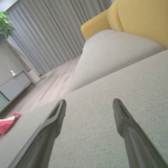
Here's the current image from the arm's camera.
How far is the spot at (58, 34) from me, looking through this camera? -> 3717 mm
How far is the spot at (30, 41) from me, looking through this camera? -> 3887 mm
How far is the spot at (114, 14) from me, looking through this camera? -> 1544 mm
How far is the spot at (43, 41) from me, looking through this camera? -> 3848 mm
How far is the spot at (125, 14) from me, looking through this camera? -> 1100 mm
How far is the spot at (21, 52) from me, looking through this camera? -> 3880 mm
